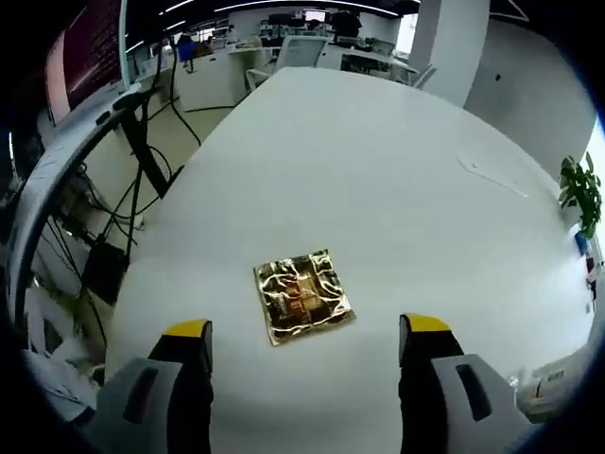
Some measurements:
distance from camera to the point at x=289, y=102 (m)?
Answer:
~0.358 m
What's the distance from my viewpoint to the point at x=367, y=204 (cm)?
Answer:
~20.4 cm
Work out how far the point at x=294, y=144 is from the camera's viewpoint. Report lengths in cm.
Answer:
~26.3 cm
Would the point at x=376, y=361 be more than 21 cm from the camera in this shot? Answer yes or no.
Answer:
No
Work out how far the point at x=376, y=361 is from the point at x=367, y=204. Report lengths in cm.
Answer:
~15.2 cm
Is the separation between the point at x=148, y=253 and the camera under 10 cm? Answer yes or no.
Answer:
No
